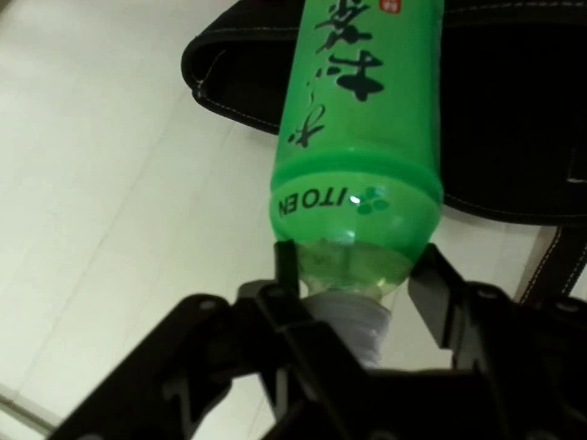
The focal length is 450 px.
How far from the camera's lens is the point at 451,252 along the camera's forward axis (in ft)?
1.588

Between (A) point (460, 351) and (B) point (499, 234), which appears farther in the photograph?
(B) point (499, 234)

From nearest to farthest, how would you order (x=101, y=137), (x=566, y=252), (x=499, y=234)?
(x=566, y=252)
(x=499, y=234)
(x=101, y=137)

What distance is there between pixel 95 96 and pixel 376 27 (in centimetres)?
53.9

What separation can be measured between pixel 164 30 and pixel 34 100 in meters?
0.210

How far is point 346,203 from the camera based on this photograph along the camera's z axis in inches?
5.92

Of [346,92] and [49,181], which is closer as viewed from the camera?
[346,92]

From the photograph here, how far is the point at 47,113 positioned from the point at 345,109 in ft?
1.896

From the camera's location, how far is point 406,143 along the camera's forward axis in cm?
15.8

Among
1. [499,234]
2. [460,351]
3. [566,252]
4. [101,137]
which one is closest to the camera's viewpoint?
[460,351]

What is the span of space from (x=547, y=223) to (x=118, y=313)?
0.423 m

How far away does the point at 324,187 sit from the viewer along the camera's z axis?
0.153 m

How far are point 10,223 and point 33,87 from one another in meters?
0.217

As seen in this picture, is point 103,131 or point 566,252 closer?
point 566,252

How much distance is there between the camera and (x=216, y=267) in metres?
0.489

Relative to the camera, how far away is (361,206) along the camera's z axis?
0.492 ft

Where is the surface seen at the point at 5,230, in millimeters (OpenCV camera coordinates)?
(-352, 13, 531)

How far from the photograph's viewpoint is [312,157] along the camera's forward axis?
0.520 ft

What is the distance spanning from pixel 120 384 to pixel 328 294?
81 mm

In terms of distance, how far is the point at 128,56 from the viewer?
2.083ft

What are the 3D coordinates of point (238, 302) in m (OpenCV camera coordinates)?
(-0.016, 0.023, 0.126)

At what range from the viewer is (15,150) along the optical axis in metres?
0.579

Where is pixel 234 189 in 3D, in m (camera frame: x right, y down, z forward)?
(-0.070, -0.036, 0.526)
